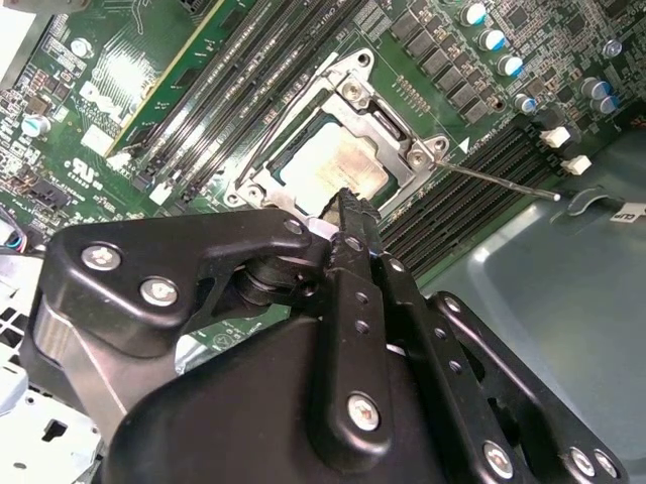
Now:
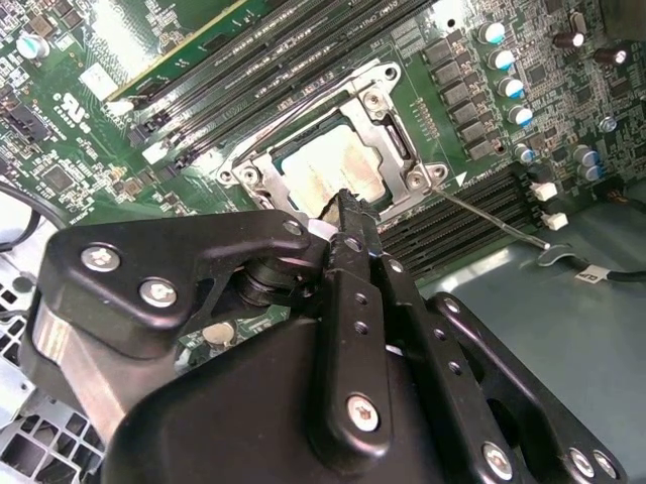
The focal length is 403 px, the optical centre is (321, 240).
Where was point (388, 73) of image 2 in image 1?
[361, 60]
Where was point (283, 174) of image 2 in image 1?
[284, 185]
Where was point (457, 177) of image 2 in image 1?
[461, 145]
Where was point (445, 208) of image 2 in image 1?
[456, 178]
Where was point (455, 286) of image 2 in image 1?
[487, 256]
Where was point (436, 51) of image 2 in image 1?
[403, 25]
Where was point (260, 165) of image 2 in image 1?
[261, 181]
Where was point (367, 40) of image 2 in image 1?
[332, 34]
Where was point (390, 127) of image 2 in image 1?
[377, 113]
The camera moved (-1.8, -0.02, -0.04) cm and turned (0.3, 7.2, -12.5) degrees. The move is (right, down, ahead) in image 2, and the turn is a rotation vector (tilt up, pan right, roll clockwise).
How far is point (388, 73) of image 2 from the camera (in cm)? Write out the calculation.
Same point in image 1: (361, 60)
Lens distortion: small
Corrected for the turn = (361, 60) rotated by (-0.3, -7.2, 12.5) degrees = (348, 72)
Disparity in x = 348 - 388 = -40 px
Pixels from centre = 348 - 321 = 27 px
Depth = (focal length × move right - pixels from centre × move ahead) / disparity = (403 × (-1.8) - 27 × (-0.04)) / (-40) = (-725.4 - (-1.08)) / (-40) = -724.32 / (-40) = 18.1 cm
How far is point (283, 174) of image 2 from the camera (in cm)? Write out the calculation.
Same point in image 1: (284, 185)
Lens distortion: small
Corrected for the turn = (284, 185) rotated by (-0.3, -7.2, 12.5) degrees = (245, 174)
Disparity in x = 245 - 283 = -38 px
Pixels from centre = 245 - 321 = -76 px
Depth = (focal length × move right - pixels from centre × move ahead) / disparity = (403 × (-1.8) - (-76) × (-0.04)) / (-38) = (-725.4 - 3.04) / (-38) = -728.44 / (-38) = 19.2 cm
